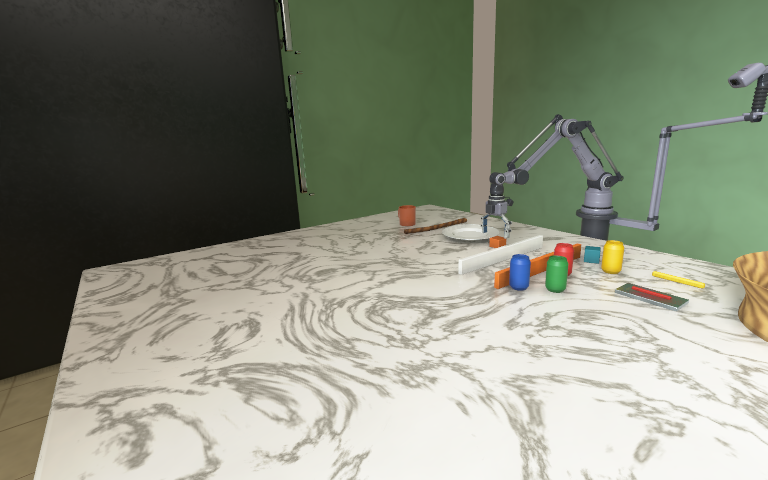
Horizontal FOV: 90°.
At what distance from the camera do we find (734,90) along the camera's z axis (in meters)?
3.12

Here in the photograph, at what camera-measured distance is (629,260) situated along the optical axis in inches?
55.41

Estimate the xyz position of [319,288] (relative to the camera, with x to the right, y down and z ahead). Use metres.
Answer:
(-0.215, 0.161, 1.291)

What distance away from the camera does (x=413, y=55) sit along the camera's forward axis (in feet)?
12.80

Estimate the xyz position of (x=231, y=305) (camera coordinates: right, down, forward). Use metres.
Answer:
(-0.470, 0.202, 1.195)

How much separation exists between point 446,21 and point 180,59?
9.086ft

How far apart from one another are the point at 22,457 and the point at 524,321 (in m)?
2.19

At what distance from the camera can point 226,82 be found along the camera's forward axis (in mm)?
2577

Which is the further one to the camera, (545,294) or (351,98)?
(351,98)

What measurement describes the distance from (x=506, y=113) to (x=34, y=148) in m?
4.61

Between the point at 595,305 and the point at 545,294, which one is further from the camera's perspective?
the point at 545,294

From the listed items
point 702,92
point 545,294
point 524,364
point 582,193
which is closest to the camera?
point 524,364

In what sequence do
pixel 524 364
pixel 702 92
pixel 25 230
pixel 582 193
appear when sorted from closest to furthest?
pixel 524 364, pixel 25 230, pixel 702 92, pixel 582 193

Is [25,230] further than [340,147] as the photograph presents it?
No

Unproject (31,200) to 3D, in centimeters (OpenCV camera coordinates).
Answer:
(-195.9, -22.0, 215.5)

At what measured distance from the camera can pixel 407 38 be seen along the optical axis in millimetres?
3823

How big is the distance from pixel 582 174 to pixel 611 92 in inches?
33.74

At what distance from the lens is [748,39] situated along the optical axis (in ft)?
9.82

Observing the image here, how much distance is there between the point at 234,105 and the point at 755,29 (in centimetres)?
391.8

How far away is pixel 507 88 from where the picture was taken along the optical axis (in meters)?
4.86

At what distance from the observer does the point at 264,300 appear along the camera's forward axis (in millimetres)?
1219

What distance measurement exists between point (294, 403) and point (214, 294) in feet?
2.20

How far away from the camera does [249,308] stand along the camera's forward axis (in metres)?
1.17
